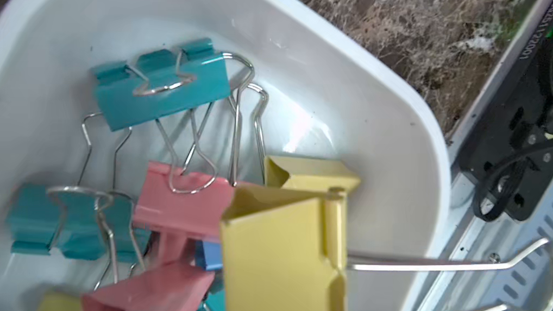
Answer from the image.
[request] A graduated filter darkens the photo progressively toward its bottom edge. Which of the blue clip at column 181, row 80 or the pink clip at column 137, row 310 gets darkened more?
[reply] The pink clip.
[request] To find the pink clip at column 137, row 310 in a copy of this photo rotated 180 degrees, should you look on the right or left?
[reply] Right.
[request] If the camera may only move in a straight line, which of the blue clip at column 181, row 80 or the yellow clip at column 282, row 232 is the longer trip to bump?
[reply] The blue clip.
[request] If the yellow clip at column 282, row 232 slid steadily leftward across the picture while the pink clip at column 137, row 310 stayed put, would their side-to-side gap shrink at first?
[reply] Yes.
[request] Exchanging the yellow clip at column 282, row 232 with the blue clip at column 181, row 80, does the yellow clip at column 282, row 232 travel toward the image's right or left side?
[reply] Left.
[request] Switching sharp focus from the blue clip at column 181, row 80 to the yellow clip at column 282, row 232, should the focus distance move nearer or farther?
[reply] Nearer.
